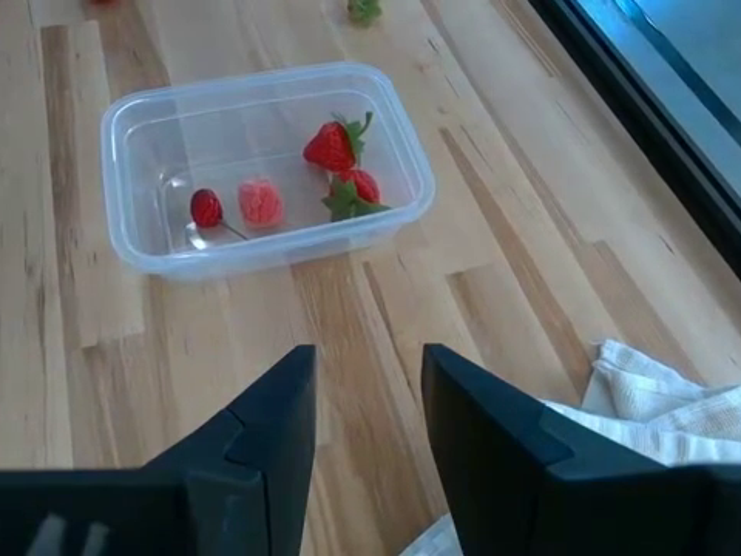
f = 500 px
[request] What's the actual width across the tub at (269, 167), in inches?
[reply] The breadth of the tub at (269, 167) is about 4.8 inches.
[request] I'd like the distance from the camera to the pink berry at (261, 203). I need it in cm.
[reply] Looking through the camera, the pink berry at (261, 203) is about 31.0 centimetres away.
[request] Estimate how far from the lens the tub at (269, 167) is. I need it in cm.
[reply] The range from the camera to the tub at (269, 167) is 33.9 centimetres.
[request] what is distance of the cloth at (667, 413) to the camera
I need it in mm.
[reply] The camera sees the cloth at (667, 413) at a depth of 263 millimetres.
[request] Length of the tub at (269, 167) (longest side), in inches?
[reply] A ruler laid along the tub at (269, 167) would read about 7.2 inches.
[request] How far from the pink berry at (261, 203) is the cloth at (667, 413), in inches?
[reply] Going straight from the cloth at (667, 413) to the pink berry at (261, 203) covers 10.0 inches.
